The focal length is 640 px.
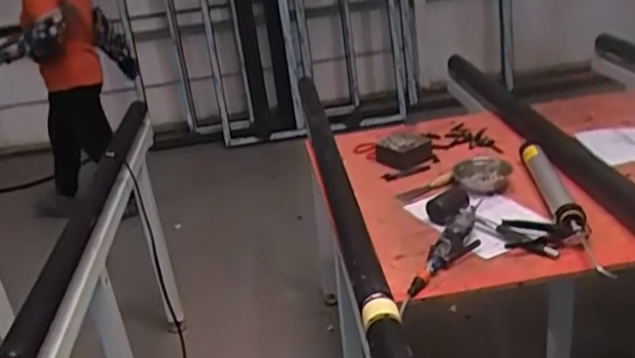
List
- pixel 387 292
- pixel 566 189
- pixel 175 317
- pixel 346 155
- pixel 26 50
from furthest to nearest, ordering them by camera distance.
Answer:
pixel 175 317
pixel 26 50
pixel 346 155
pixel 566 189
pixel 387 292

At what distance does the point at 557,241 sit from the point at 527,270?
0.091m

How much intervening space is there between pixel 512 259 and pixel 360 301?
360mm

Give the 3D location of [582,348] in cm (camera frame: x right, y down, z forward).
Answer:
(77.1, 49.2, 187.0)

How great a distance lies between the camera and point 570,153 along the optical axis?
1614 mm

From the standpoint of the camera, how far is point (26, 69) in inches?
98.89

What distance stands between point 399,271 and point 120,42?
1.318 meters

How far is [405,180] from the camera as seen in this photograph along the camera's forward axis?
1724mm

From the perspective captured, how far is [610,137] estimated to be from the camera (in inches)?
68.25

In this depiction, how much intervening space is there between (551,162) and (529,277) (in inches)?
17.77

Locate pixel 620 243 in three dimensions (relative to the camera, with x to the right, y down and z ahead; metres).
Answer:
(0.608, 0.129, 1.287)

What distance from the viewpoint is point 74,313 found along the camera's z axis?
1322mm

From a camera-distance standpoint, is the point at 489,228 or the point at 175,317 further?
the point at 175,317

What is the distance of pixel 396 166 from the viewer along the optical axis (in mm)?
1836

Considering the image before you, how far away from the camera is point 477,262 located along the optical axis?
1304mm

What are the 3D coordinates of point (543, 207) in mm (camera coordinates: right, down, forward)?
(523, 66, 1491)

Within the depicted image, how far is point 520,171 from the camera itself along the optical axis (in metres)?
1.524

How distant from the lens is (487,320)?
1941 mm

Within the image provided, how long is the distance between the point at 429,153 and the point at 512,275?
672 mm

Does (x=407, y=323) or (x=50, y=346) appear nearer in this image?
(x=50, y=346)

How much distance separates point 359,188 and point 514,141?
1.664 ft

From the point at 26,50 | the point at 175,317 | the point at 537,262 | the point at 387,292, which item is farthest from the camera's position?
the point at 175,317

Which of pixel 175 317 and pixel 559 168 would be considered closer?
pixel 559 168
